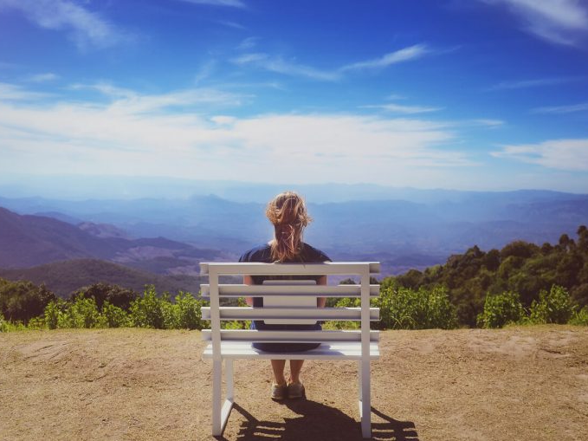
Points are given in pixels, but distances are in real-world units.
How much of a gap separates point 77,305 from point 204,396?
4.45m

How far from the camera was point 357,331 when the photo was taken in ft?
14.3

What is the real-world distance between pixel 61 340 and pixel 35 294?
431 inches

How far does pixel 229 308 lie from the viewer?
13.9 feet

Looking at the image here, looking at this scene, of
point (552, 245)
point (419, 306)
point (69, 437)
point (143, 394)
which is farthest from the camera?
point (552, 245)

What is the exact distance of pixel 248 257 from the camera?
4574 millimetres

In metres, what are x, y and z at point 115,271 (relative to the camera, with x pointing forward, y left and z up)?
(71.10, 23.74, -6.81)

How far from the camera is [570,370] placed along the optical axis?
589 centimetres

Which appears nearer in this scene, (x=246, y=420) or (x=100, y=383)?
(x=246, y=420)

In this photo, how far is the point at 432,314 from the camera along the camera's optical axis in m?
8.48

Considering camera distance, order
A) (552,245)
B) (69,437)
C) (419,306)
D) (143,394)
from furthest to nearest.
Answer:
1. (552,245)
2. (419,306)
3. (143,394)
4. (69,437)

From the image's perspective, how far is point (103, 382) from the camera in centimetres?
571

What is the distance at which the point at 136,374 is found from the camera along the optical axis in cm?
587

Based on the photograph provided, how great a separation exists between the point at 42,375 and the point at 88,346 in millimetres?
742

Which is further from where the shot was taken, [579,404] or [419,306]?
[419,306]

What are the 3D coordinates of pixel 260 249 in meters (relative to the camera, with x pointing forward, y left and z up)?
(4.58, 0.29, -0.25)

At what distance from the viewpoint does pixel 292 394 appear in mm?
5172

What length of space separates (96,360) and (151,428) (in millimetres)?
1975

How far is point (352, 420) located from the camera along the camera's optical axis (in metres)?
4.71

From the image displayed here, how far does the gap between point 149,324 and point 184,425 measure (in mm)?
4237

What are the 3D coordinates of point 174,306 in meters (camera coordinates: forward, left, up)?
(8.50, 1.90, -1.37)

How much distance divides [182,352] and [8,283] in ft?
55.1

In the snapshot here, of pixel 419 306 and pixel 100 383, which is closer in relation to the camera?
pixel 100 383
